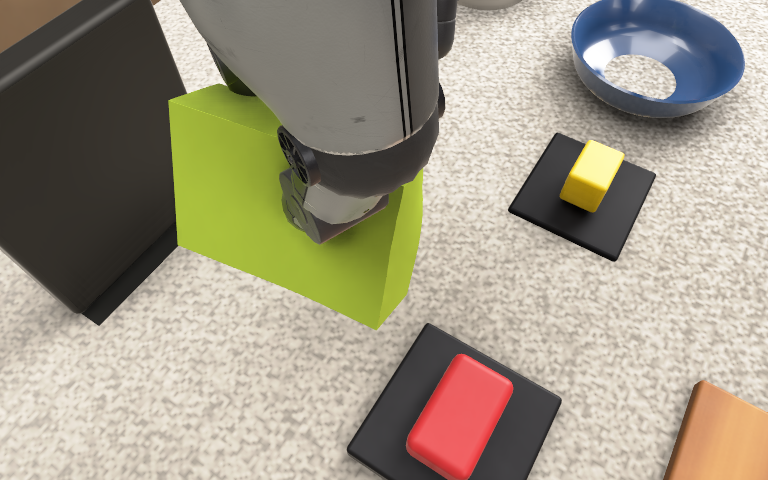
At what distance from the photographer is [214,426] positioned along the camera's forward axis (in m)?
0.345

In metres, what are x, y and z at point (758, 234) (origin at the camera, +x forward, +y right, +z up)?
(0.424, 0.291, 0.004)

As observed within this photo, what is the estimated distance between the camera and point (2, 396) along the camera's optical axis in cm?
35.5

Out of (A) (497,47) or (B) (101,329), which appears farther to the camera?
(A) (497,47)

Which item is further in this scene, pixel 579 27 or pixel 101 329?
pixel 579 27

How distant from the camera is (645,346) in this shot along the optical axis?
1.227ft

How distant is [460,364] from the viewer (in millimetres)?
328

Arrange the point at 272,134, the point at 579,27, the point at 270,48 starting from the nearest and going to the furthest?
the point at 270,48
the point at 272,134
the point at 579,27

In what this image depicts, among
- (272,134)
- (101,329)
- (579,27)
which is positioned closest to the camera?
(272,134)

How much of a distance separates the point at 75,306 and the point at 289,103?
1.087 feet

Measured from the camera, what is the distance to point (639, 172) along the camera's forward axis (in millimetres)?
452

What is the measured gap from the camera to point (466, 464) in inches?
11.73

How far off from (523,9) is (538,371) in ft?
1.302

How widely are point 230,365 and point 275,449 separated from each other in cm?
6.5

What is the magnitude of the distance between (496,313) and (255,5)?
32.4cm

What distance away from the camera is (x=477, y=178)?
454 millimetres

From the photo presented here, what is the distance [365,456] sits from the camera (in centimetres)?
32.5

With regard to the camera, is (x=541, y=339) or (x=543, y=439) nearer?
(x=543, y=439)

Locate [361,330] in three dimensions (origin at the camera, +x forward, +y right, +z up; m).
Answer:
(0.380, -0.016, -0.063)

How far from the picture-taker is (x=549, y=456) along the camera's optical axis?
13.19 inches

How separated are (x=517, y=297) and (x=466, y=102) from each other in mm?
201

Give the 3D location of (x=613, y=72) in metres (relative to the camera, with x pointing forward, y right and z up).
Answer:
(0.524, 0.220, 0.161)

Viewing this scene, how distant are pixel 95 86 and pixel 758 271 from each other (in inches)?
18.32
